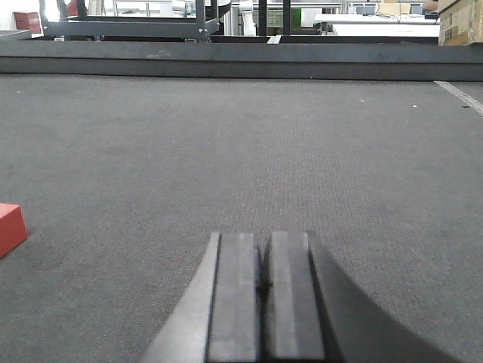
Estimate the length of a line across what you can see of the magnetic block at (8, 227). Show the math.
Actual size ≈ 4.3 cm
Endpoints: (8, 204), (8, 253)
Size in the image = 253 - 204 = 49 px
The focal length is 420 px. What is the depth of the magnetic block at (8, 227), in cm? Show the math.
Depth = focal length × actual size / size in the image = 420 × 4.3 / 49 = 36.9 cm
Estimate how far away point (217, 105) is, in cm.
78.7
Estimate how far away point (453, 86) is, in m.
0.890
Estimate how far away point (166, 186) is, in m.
0.483
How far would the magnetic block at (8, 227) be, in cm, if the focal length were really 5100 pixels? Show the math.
Depth = focal length × actual size / size in the image = 5100 × 4.3 / 49 = 447.6 cm
